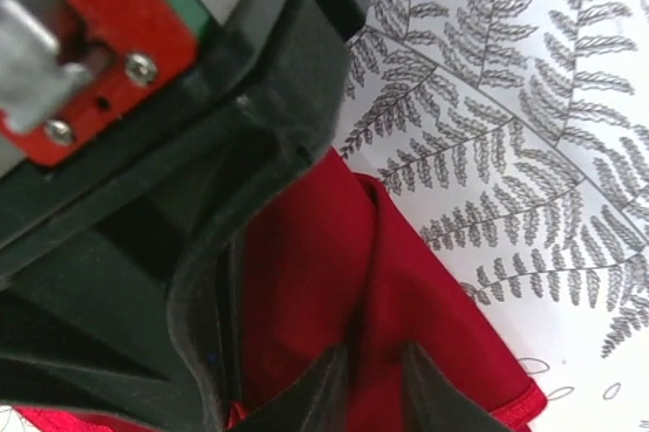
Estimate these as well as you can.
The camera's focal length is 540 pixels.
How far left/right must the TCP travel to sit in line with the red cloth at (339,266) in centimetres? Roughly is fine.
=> left 1 cm
